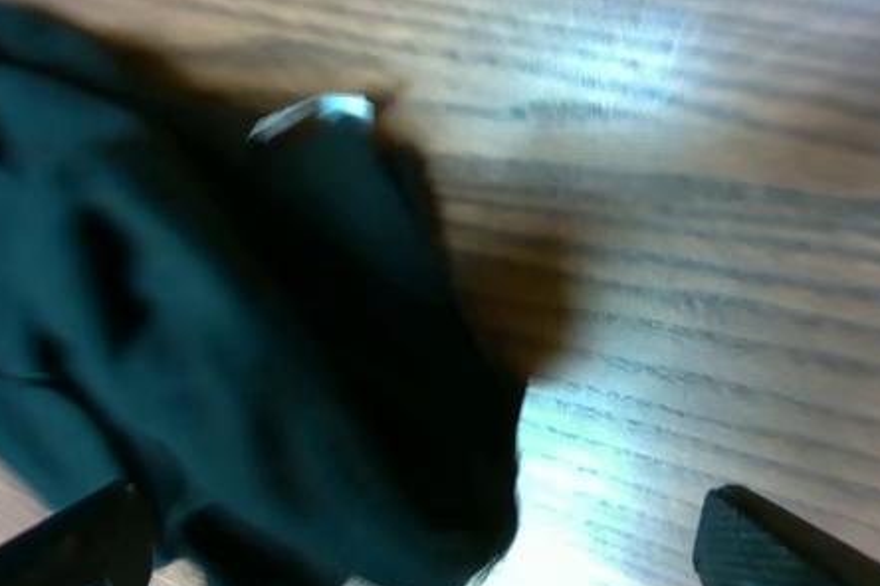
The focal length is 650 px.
(1) Give the straight-line distance between the black fabric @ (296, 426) and the tool tip. Answer in millimeters.
Solution: 38
